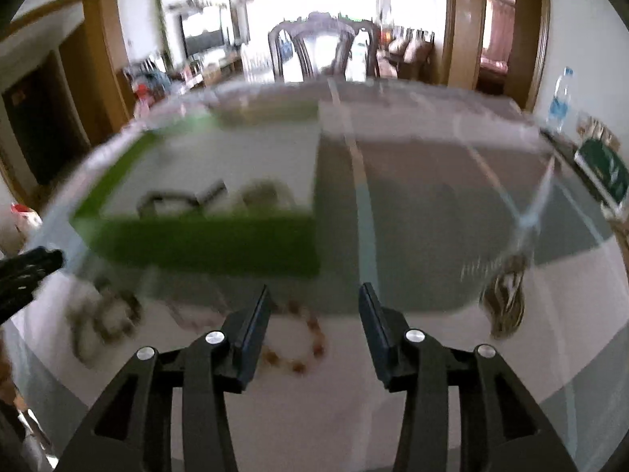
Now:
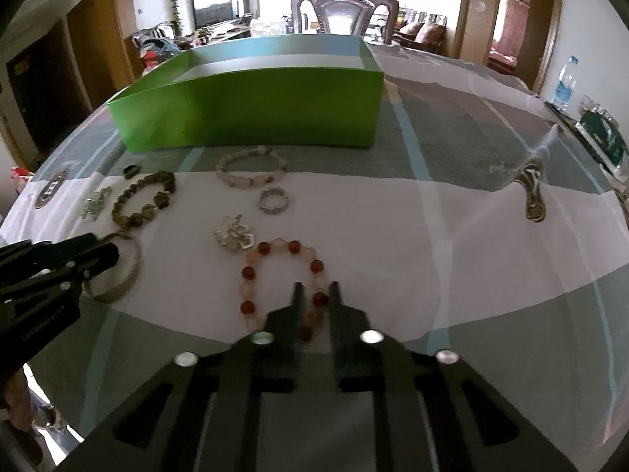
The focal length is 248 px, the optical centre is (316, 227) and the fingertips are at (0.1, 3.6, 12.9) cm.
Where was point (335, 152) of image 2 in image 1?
[281, 285]
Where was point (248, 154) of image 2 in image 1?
[198, 286]
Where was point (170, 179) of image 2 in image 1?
[134, 300]
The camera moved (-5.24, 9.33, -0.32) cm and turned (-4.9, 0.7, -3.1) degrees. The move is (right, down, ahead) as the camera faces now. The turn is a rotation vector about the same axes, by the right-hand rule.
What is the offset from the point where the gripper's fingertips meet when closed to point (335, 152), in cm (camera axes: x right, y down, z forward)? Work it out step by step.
In image 1: (281, 285)
Lens distortion: small
With the camera's turn undone = (281, 285) rotated by (4.9, -0.7, 3.1) degrees = (276, 261)
Parallax in y = 261 − 152 = 109 px
Pixels from centre = 261 − 227 = 34 px
Depth = (focal length × move down − pixels from centre × move ahead) / parallax = (248 × 9.33 − 34 × (-0.32)) / 109 = (2313.84 − (-10.88)) / 109 = 2324.72 / 109 = 21.3 cm
Right of the camera ≈ 1.7 cm
Down from the camera ≈ -6.6 cm
Offset = (right, down, depth) − fingertips = (1.7, -6.6, 21.3) − (0.1, 3.6, 12.9) = (1.6, -10.2, 8.4) cm
Between the fingers? no
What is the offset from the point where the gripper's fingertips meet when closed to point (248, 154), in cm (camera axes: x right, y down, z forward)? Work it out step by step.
In image 1: (198, 286)
Lens distortion: too large to triangulate
Depth by eye ≈ 21.0 cm
Right of the camera ≈ -6.1 cm
Down from the camera ≈ -6.5 cm
Offset = (right, down, depth) − fingertips = (-6.1, -6.5, 21.0) − (0.1, 3.6, 12.9) = (-6.2, -10.1, 8.1) cm
Between the fingers? no
